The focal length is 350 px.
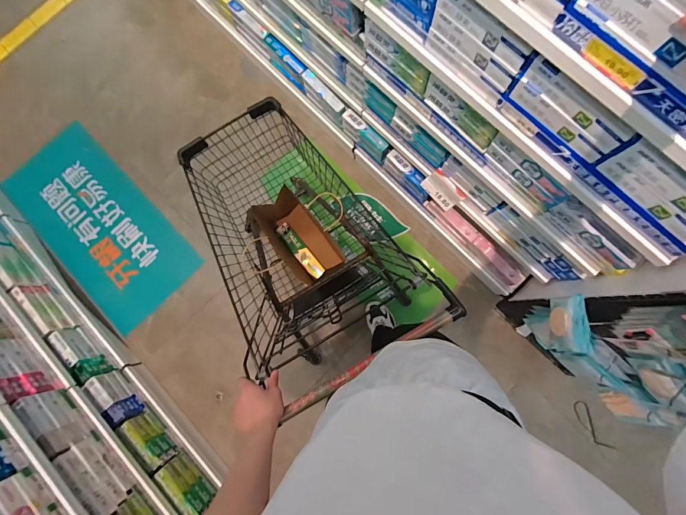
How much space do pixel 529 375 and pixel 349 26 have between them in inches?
59.63

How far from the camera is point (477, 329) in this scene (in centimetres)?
152.2

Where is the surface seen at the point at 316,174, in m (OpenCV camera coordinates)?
(-0.086, -0.270, 1.134)

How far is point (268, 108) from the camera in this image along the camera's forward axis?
0.993 metres

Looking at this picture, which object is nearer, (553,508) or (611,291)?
(553,508)

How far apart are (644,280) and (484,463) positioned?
2.566 ft

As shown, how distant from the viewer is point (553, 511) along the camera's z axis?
21.9 centimetres

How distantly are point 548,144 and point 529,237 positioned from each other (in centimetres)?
41.6

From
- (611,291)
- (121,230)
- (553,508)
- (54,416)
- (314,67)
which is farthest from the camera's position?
(121,230)

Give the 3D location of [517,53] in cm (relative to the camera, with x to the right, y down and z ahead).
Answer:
(33.2, -38.8, 66.2)

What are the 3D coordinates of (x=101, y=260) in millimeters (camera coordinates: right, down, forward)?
(-1151, 16, 1663)

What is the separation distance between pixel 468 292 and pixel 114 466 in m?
1.449

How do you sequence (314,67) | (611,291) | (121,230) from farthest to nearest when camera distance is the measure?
(121,230), (314,67), (611,291)

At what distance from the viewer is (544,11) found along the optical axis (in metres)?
0.564

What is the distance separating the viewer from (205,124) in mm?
1772

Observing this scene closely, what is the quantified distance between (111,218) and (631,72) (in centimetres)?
196.8

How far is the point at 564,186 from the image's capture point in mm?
800

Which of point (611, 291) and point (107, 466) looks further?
point (107, 466)

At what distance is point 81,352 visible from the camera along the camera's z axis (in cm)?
136.9

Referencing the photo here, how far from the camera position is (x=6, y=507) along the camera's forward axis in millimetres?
854

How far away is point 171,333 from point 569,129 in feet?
5.236

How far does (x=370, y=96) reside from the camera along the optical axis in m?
1.217
